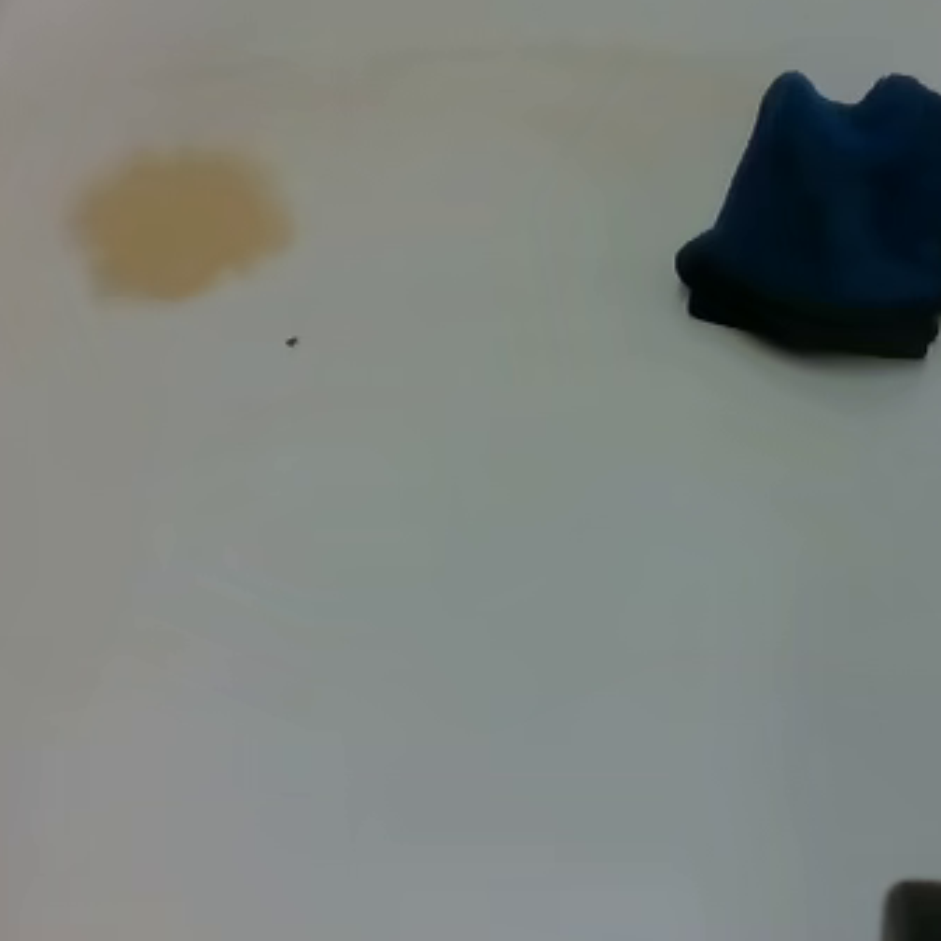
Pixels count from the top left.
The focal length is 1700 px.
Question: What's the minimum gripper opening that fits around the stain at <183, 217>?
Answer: 7.1 centimeters

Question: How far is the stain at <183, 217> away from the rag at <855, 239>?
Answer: 24.5 centimeters

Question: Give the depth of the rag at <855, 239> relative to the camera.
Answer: 60.3 centimeters

